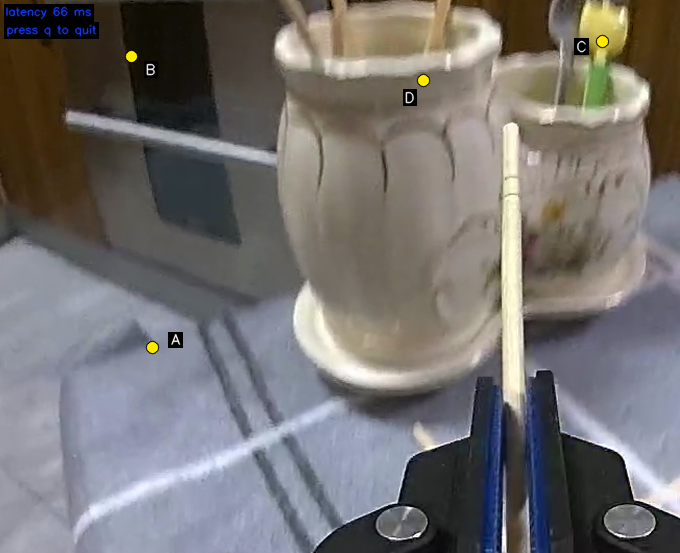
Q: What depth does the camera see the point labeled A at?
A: 13.0 inches
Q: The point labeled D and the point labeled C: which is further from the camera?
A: the point labeled C
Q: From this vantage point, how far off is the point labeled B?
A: 34.6 inches
